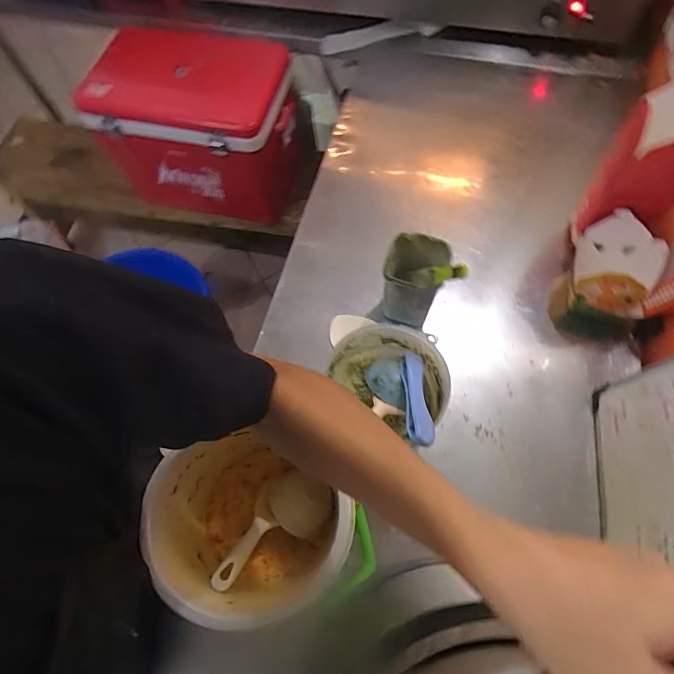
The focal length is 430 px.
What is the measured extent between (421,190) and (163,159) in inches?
27.69

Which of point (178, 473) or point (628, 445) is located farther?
point (628, 445)

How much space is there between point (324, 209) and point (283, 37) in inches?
21.68

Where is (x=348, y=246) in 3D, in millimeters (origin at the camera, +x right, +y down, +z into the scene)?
(24, -185, 882)

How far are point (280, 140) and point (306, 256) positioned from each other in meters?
0.47

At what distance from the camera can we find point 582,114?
1029 mm

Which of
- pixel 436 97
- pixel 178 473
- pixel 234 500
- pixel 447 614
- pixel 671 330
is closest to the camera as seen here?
pixel 447 614

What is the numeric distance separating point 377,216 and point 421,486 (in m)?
0.78

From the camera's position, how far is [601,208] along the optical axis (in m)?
0.70

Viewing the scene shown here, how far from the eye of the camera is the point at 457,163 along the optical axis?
0.97 meters

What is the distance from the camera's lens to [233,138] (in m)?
1.04

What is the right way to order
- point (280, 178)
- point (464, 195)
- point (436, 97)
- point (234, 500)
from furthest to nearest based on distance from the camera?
point (280, 178) → point (436, 97) → point (464, 195) → point (234, 500)

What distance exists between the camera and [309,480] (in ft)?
1.95

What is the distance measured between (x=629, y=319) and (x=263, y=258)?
1.45 meters

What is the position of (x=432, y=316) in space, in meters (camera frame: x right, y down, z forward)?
(0.174, -0.038, 0.781)

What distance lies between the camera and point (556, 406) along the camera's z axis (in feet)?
2.37

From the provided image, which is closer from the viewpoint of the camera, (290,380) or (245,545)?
(290,380)

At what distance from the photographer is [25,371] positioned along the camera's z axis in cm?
54.9

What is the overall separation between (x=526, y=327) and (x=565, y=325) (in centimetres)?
6.8

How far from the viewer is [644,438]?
1.935 feet

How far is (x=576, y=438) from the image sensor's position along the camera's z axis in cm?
69.4

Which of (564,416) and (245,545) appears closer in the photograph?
(245,545)

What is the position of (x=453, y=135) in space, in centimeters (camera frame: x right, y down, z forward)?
(25.4, -44.0, 93.5)
